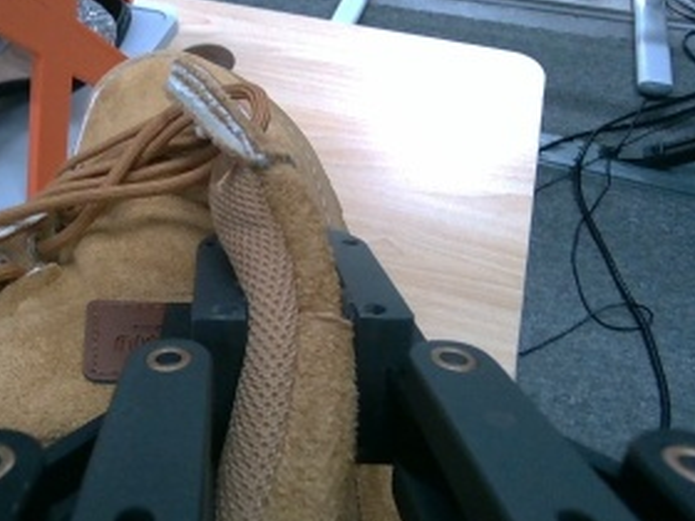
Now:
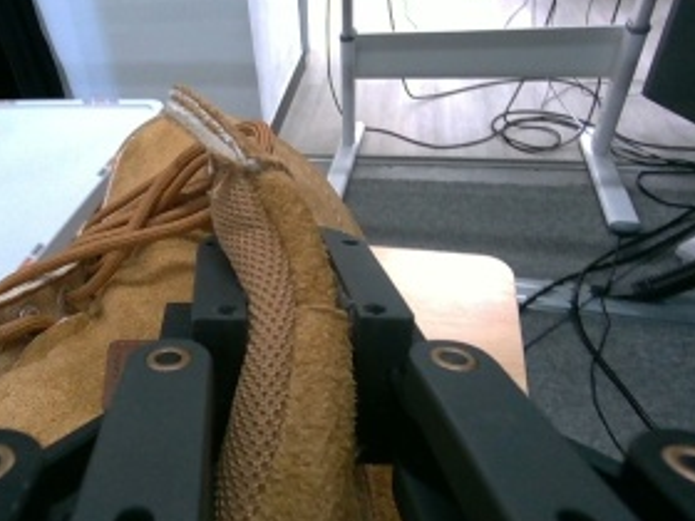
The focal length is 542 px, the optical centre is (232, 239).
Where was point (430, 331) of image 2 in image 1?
[435, 123]
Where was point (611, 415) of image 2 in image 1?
[585, 273]
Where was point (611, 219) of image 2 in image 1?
[643, 79]
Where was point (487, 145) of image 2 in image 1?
out of view
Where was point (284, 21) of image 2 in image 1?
out of view
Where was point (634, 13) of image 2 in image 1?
out of view
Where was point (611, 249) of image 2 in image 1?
[633, 110]
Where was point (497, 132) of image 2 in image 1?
out of view
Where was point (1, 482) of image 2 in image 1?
on the gripper
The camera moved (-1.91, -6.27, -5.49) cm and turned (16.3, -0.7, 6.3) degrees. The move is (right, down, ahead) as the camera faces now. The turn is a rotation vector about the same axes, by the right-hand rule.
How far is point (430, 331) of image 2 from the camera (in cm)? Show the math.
In image 1: (435, 123)
Lens distortion: small
Corrected for the turn = (435, 123) rotated by (-16.3, 0.7, -6.3) degrees = (432, 257)
Shift in y = 257 - 331 = -74 px
Pixels from centre = 257 - 239 = 18 px
Depth = (focal length * move down - pixels from centre * move ahead) / shift = (542 * (-6.27) - 18 * (-5.49)) / (-74) = (-3398.34 - (-98.82)) / (-74) = -3299.52 / (-74) = 44.6 cm
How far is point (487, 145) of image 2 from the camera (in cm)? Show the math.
In image 1: out of view, so can't triangulate
Depth ≈ 176.2 cm
